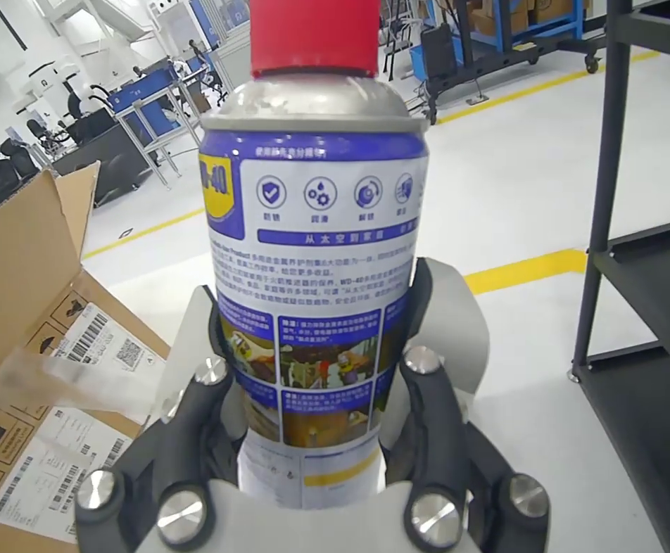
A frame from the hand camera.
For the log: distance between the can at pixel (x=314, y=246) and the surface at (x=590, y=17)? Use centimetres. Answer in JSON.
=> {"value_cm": 339.2}
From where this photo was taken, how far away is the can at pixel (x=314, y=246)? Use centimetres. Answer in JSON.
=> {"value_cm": 7.5}
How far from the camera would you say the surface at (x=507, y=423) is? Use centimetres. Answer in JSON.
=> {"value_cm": 79.0}
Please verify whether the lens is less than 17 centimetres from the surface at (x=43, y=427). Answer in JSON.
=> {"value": false}
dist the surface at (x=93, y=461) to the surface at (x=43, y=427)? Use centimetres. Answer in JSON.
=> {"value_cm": 6.2}
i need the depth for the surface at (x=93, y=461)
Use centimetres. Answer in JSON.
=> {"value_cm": 29.9}
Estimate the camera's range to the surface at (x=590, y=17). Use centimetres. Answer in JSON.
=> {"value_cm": 229.3}
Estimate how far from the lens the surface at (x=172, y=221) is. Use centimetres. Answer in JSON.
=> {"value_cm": 266.7}
